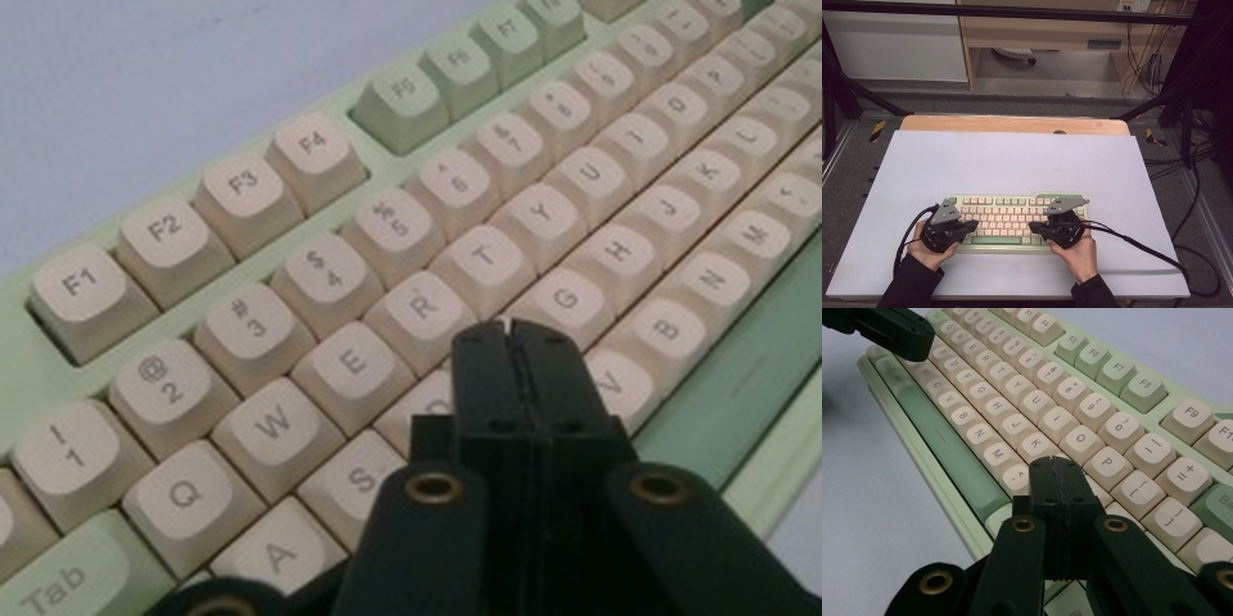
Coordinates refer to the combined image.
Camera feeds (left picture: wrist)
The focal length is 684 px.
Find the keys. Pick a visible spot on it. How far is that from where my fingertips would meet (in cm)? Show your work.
Where the fingertips would meet: at (494, 385), depth ~ 11.4 cm
Keys: at (422, 300), depth ~ 14.0 cm
Forward = object depth - fingertip depth = 14.0 - 11.4 = 2.6 cm
Right of the fingertips ~ -1.3 cm
Down from the fingertips ~ -1.6 cm
Distance = sqrt(forward**2 + right**2 + down**2) = sqrt(2.6**2 + (-1.3)**2 + (-1.6)**2) = 3.3 cm
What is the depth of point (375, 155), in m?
0.17
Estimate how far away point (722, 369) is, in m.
0.14
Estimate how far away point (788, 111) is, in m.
0.18
